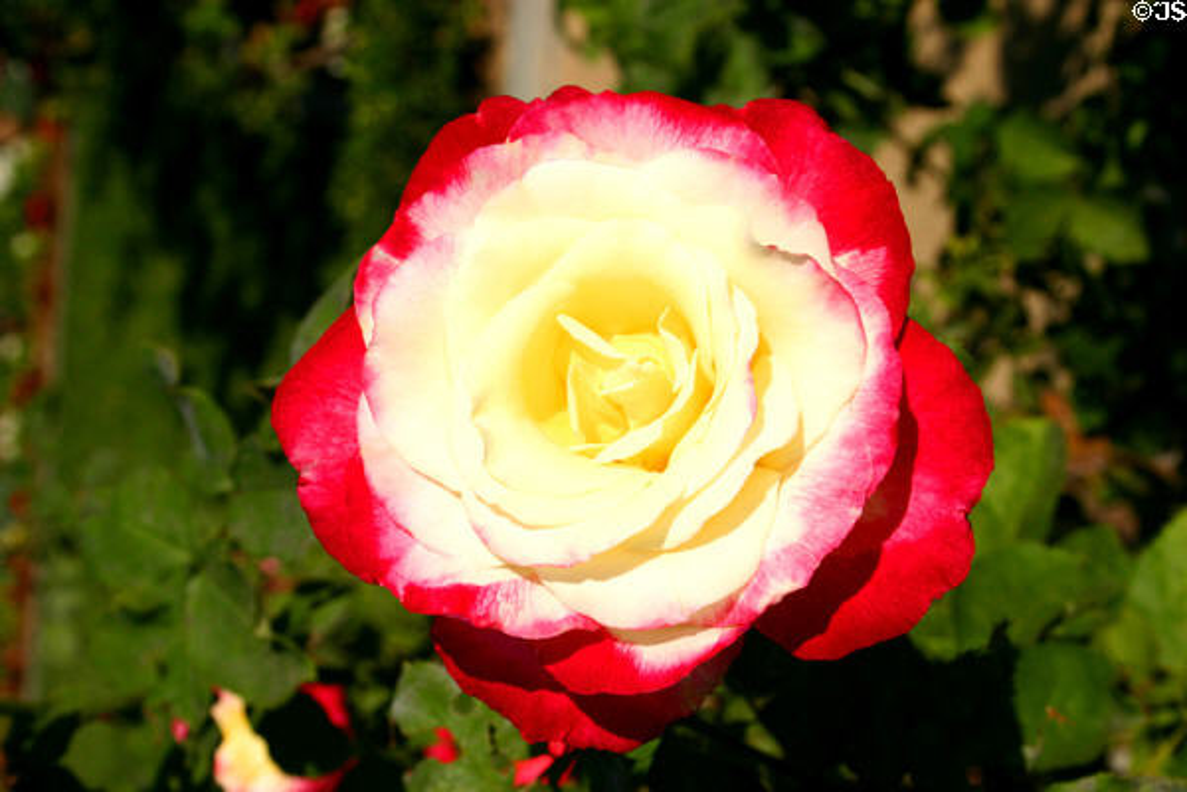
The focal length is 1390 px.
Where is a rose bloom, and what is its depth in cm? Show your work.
Pixel: (636, 408)
Endpoints: (273, 414), (980, 396)
Apparent size = √((980 - 273)² + (414 - 396)²) = 707 px
Real size ≈ 11.0 cm
Depth = focal length × real size / apparent size = 1390 × 11.0 / 707 = 21.6 cm
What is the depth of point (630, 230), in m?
0.215
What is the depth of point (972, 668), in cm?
29.5
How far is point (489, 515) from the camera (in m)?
0.212
